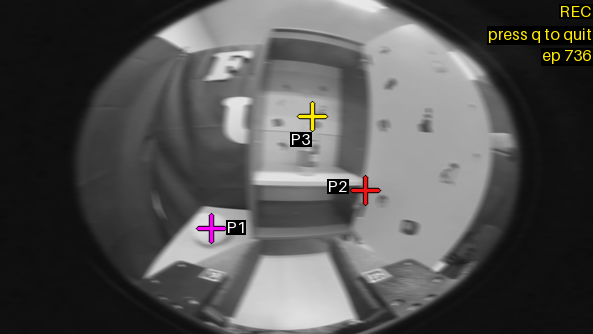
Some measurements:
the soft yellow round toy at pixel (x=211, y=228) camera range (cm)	52.3
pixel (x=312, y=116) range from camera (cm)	48.4
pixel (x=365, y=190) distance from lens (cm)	45.7
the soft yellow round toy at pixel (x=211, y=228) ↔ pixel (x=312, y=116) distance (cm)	66.1
